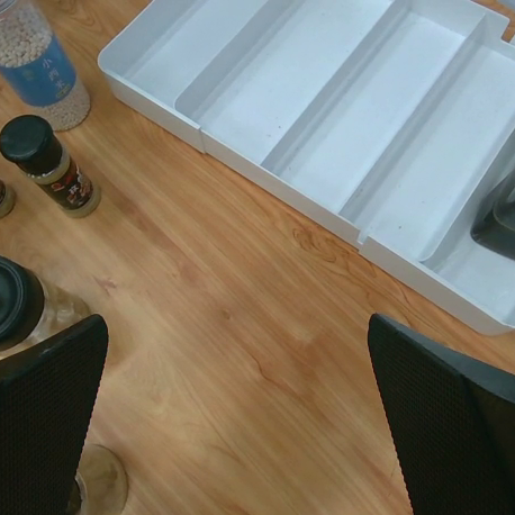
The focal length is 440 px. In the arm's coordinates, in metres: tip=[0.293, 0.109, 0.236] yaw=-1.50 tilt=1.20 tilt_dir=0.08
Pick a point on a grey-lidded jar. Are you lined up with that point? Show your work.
Grey-lidded jar: at (15, 34)
Going straight down, the gripper lands at: (250, 382)
Error right in the image ≈ -0.179 m
Error up in the image ≈ 0.254 m
Image right, in the arm's axes = (cos(yaw), sin(yaw)) = (cos(-1.50), sin(-1.50)) = (0.071, -0.997)
Image up, in the arm's axes = (-sin(yaw), cos(yaw)) = (0.997, 0.071)
Move = error right · image right + error up · image up = -0.179 · (0.071, -0.997) + 0.254 · (0.997, 0.071) = (0.241, 0.196) m
Goal = tip + move = (0.293, 0.109) + (0.241, 0.196) = (0.534, 0.305) m
Distance to move = √(0.241² + 0.196²) = 0.311 m
Lined up (within 0.02 m)? 0.311 ≥ 0.02, so no
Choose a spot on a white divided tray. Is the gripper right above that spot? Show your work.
White divided tray: at (379, 115)
Going straight down, the gripper lands at: (250, 382)
Error right in the image ≈ 0.129 m
Error up in the image ≈ 0.250 m
Image right, in the arm's axes = (cos(yaw), sin(yaw)) = (cos(-1.50), sin(-1.50)) = (0.071, -0.997)
Image up, in the arm's axes = (-sin(yaw), cos(yaw)) = (0.997, 0.071)
Move = error right · image right + error up · image up = 0.129 · (0.071, -0.997) + 0.250 · (0.997, 0.071) = (0.258, -0.111) m
Goal = tip + move = (0.293, 0.109) + (0.258, -0.111) = (0.551, -0.002) m
Distance to move = √(0.258² + (-0.111)²) = 0.281 m
Lined up (within 0.02 m)? 0.281 ≥ 0.02, so no
